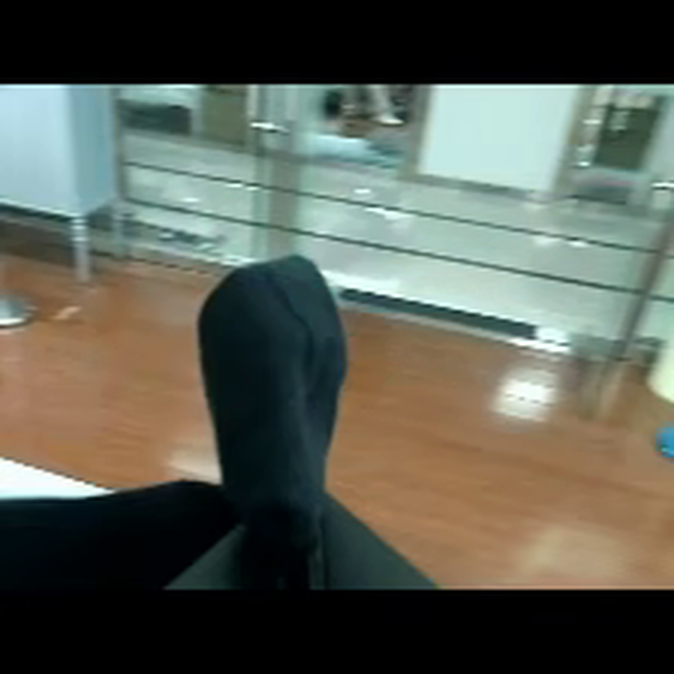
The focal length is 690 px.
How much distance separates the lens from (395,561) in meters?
0.141

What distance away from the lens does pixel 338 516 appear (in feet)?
0.570

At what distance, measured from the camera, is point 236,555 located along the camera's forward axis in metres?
0.147

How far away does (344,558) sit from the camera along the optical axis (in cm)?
14.6
